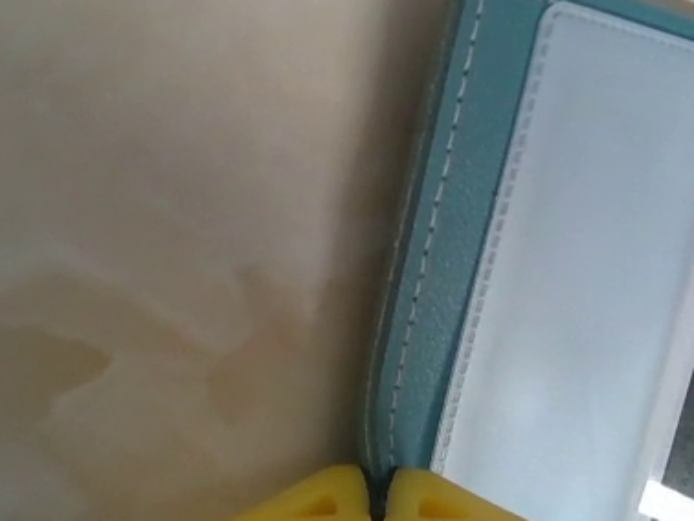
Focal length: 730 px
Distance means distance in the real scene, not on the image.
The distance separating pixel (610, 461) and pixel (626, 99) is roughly 0.060 m.
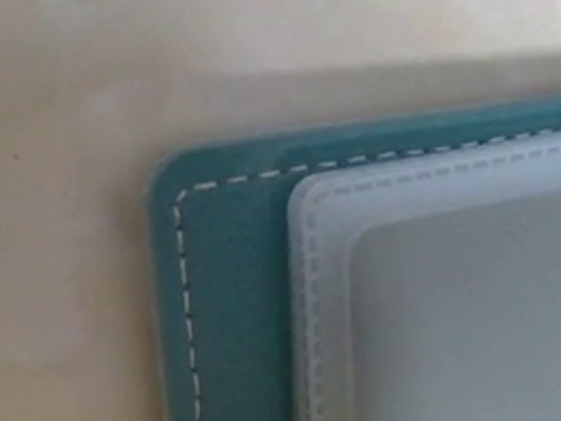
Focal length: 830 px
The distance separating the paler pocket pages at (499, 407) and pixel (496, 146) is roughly 0.030 m.
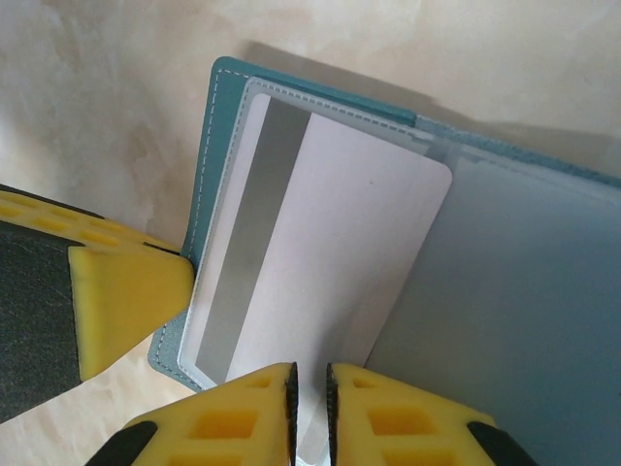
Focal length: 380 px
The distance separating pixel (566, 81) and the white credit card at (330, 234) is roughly 0.056 m.
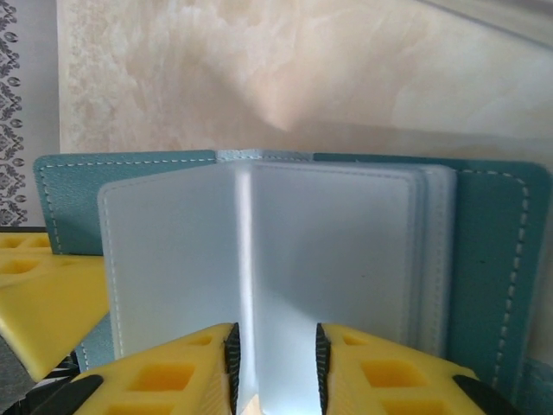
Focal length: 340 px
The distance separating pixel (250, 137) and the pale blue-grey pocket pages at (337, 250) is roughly 0.072 m.
